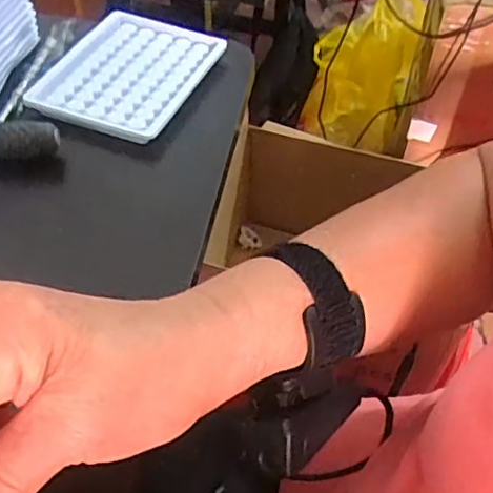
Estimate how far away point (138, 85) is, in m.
0.447
